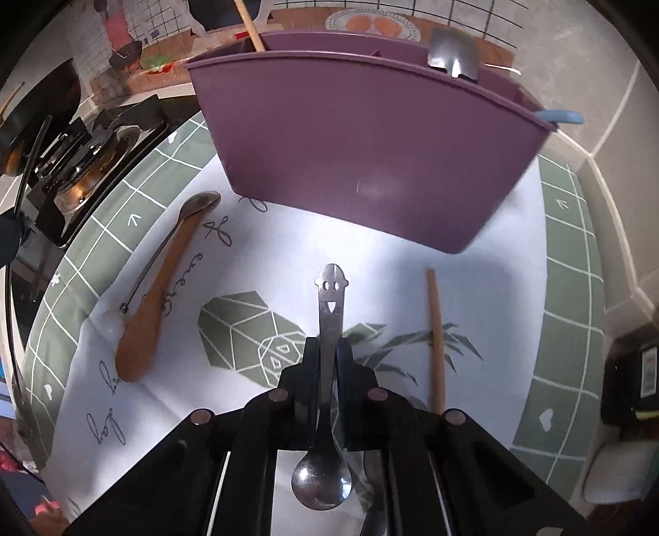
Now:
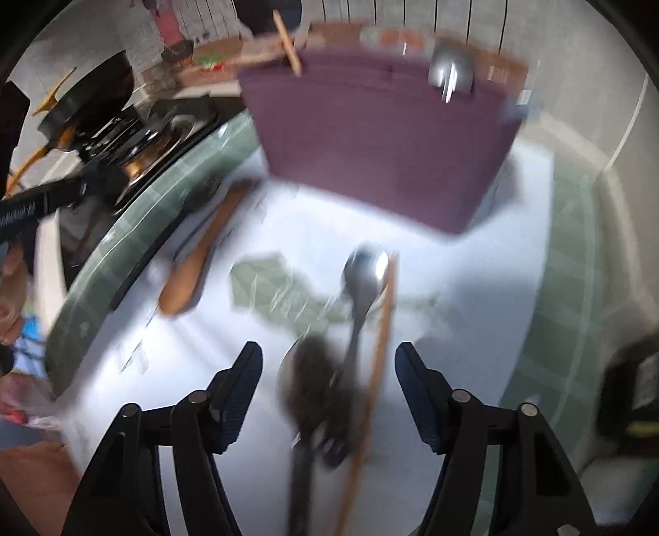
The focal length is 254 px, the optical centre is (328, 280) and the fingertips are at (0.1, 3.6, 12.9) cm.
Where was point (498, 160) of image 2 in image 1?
[525, 159]
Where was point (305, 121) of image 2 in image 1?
[275, 114]
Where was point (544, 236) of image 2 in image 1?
[541, 240]
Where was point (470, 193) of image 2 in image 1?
[483, 200]
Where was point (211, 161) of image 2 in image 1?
[161, 176]
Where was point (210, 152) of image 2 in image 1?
[159, 166]
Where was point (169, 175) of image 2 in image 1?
[115, 197]
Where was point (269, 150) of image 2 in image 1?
[228, 156]
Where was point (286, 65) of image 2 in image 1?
[247, 45]
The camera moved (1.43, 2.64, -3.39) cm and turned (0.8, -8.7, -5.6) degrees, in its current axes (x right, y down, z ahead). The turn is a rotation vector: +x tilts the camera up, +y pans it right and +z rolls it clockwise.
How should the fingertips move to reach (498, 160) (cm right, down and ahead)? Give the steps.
Match in image 1: (525, 159)
Lens distortion: too large to triangulate
Depth by eye ≈ 11.2 cm
Right of the camera ≈ 10.1 cm
Down from the camera ≈ -7.1 cm
Offset = (right, down, depth) - fingertips = (10.1, -7.1, 11.2) - (0.1, 3.6, 12.9) = (10.0, -10.7, -1.7) cm
If I closed now, would that point be between the fingertips? no
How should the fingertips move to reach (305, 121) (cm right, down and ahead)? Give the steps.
Match in image 1: (275, 114)
Lens distortion: large, but it has little effect on this depth
With the camera's turn undone = (275, 114) rotated by (-0.8, 8.7, 5.6) degrees = (330, 119)
Shift in x = 330 - 305 = 25 px
Pixels from centre = 330 - 328 = 2 px
Depth = (focal length × move right - pixels from centre × move ahead) / shift = (254 × 1.43 - 2 × (-3.39)) / 25 = (363.22 - (-6.78)) / 25 = 370 / 25 = 14.8 cm
Right of the camera ≈ -1.6 cm
Down from the camera ≈ -10.8 cm
Offset = (right, down, depth) - fingertips = (-1.6, -10.8, 14.8) - (0.1, 3.6, 12.9) = (-1.7, -14.4, 1.9) cm
If I closed now, would that point be between the fingertips? no
